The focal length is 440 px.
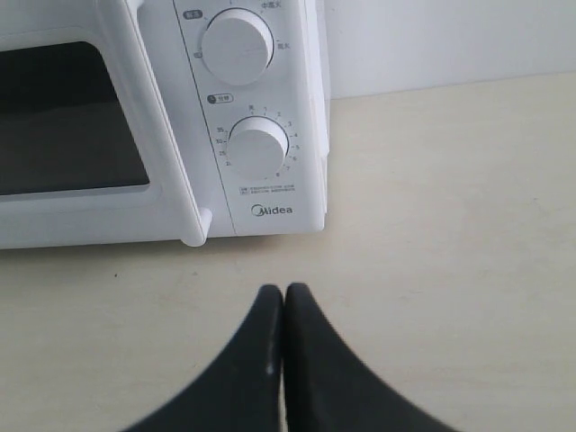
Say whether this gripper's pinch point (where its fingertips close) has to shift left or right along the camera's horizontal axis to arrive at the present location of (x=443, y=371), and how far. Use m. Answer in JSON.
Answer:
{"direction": "right", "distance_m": 0.101}

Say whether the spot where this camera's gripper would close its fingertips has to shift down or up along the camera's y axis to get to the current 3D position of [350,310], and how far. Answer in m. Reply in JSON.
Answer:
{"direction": "down", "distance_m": 0.054}

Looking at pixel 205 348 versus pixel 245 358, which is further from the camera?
pixel 205 348

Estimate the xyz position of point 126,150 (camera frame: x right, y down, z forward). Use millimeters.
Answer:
(-132, -39, 368)

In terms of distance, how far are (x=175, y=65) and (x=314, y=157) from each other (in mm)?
124

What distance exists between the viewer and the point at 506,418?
0.844ft

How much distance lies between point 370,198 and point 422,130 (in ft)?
0.502

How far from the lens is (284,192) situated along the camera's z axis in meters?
0.364

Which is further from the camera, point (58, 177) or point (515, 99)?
point (515, 99)

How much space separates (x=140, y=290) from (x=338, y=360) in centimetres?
34.1

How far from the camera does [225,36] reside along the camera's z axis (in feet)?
0.921

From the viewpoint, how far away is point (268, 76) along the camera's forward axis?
30.7 cm

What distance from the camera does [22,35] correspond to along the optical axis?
28.6cm

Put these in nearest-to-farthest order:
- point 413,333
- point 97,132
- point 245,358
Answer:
point 245,358
point 413,333
point 97,132

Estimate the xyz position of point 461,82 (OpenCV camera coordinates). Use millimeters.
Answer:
(248, -164, 635)

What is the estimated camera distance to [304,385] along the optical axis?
75mm

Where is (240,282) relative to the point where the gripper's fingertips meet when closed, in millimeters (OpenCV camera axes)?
(-39, 40, 259)

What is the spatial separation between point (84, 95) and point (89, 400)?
217 millimetres

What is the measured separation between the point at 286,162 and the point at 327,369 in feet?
0.908

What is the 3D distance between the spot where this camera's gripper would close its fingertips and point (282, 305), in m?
0.019

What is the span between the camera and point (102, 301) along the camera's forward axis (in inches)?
15.16

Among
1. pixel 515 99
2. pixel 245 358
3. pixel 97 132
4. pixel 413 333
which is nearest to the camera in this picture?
pixel 245 358

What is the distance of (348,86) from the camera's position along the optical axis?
2.132ft

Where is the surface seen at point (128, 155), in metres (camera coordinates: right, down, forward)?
(-0.132, -0.035, 0.370)

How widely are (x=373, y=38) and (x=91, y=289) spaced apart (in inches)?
18.33

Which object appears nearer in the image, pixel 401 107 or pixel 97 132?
pixel 97 132

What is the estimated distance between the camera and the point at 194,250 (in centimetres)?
42.1
